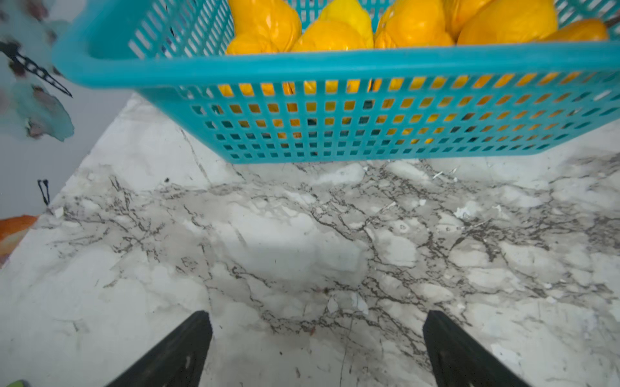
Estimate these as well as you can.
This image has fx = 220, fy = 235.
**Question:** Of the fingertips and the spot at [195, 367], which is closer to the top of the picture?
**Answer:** The fingertips

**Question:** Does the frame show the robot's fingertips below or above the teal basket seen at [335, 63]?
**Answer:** Below

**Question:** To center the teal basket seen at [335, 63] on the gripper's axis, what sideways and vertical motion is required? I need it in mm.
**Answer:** Right: 9 mm, up: 94 mm

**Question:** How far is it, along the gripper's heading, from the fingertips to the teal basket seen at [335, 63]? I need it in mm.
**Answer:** 40 mm

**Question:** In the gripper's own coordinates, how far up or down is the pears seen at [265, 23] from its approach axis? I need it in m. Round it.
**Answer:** Up: 0.13 m

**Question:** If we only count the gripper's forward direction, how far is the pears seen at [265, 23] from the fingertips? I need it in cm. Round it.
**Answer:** 18 cm

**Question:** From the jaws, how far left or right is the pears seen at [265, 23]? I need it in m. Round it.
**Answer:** Left: 0.04 m

